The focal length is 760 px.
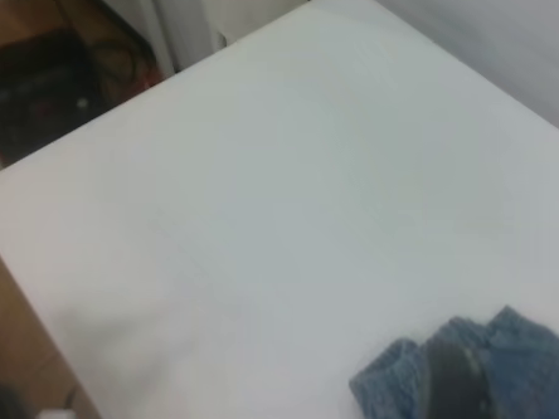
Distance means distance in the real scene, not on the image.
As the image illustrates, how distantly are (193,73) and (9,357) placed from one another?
107.2 centimetres

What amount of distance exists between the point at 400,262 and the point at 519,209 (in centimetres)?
14.3

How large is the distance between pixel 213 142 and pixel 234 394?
1.051 feet

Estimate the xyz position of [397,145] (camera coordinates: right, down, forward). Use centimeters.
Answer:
(13.8, -7.5, 89.1)

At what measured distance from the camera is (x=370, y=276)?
0.80 m

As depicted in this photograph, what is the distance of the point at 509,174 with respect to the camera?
84.6 cm

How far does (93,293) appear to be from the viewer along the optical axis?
2.742 feet

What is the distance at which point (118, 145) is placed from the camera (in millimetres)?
949

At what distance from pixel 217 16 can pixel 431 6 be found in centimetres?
35.8

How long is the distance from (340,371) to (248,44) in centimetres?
47.9

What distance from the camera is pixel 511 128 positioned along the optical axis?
2.895 ft

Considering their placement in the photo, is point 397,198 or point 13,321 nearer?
point 397,198

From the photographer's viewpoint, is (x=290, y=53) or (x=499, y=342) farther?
(x=290, y=53)

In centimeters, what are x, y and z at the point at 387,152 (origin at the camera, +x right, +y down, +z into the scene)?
(12.5, -6.6, 88.6)

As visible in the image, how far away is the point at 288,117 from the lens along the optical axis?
939 millimetres

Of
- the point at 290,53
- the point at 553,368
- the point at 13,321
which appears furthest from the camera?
the point at 13,321

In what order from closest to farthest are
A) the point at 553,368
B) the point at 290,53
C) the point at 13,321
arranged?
the point at 553,368 < the point at 290,53 < the point at 13,321

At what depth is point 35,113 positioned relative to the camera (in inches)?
82.81

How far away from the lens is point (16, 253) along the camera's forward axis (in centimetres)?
88.0

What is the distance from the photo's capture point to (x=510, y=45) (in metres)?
0.93

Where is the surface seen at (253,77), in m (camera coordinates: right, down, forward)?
(-0.033, -0.171, 0.985)

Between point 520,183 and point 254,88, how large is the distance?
1.148ft
